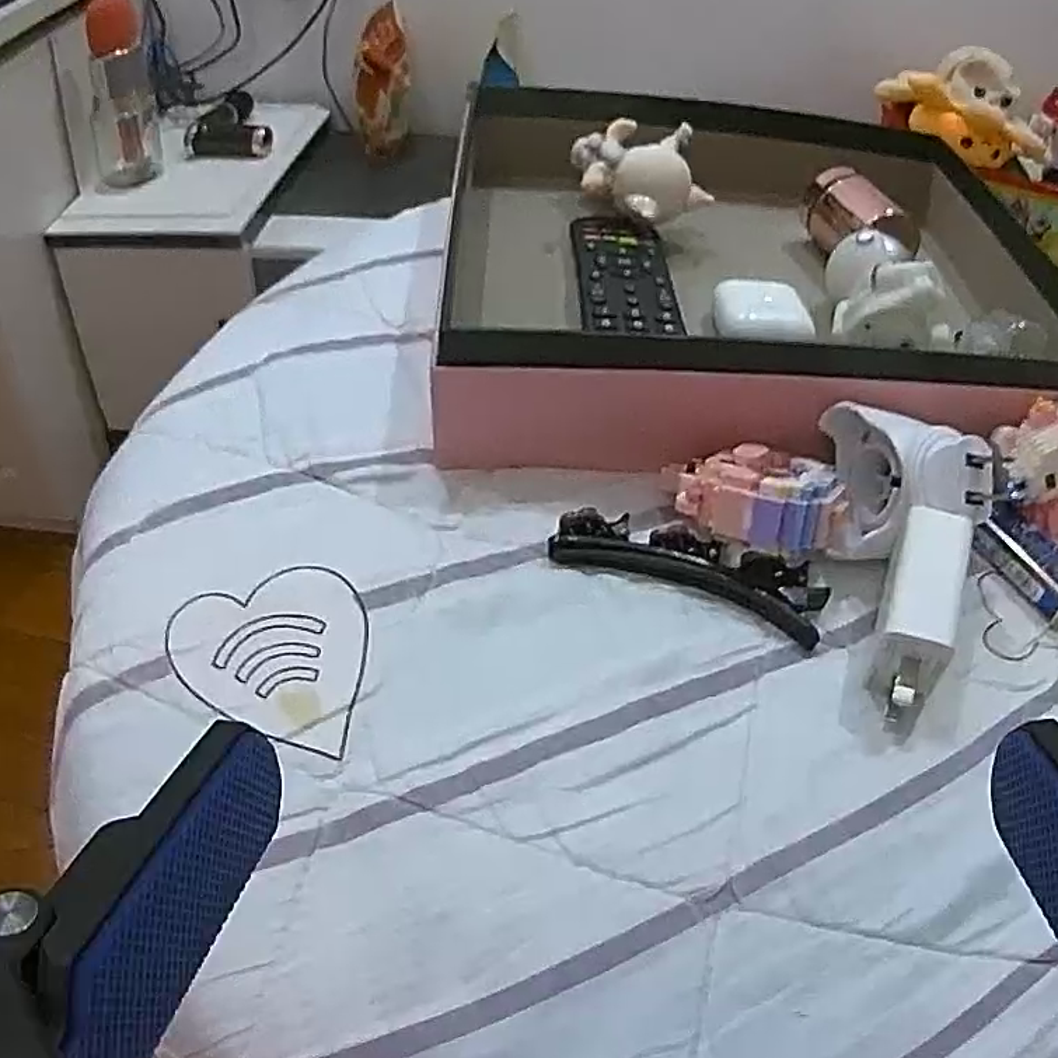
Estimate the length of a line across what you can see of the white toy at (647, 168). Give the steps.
Real span: about 5.4 cm
Edge pixels: (582, 189), (685, 157)
Span in pixels = sqrt((685 - 582)^2 + (189 - 157)^2) = 108 px
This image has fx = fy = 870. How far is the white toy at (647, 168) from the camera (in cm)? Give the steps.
Distance from the camera = focal length * real span / span in pixels = 870 * 5.4 / 108 = 43.5 cm
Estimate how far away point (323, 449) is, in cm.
30.2
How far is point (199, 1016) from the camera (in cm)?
16.6
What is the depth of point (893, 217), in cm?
39.9
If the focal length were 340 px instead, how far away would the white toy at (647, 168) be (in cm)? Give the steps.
Distance from the camera = focal length * real span / span in pixels = 340 * 5.4 / 108 = 17.0 cm
